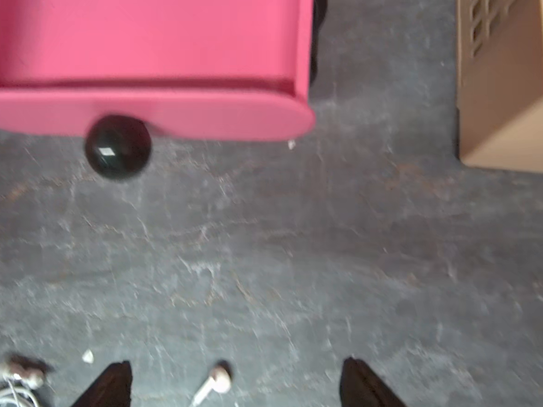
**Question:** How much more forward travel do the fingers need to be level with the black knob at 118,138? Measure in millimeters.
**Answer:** around 72 mm

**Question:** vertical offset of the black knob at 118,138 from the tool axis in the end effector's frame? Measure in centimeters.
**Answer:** up: 5.0 cm

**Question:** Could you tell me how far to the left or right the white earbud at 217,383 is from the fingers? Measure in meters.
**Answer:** left: 0.011 m

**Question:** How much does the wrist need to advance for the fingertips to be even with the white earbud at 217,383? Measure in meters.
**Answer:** around 0.087 m

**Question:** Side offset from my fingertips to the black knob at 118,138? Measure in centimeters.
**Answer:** left: 5.1 cm

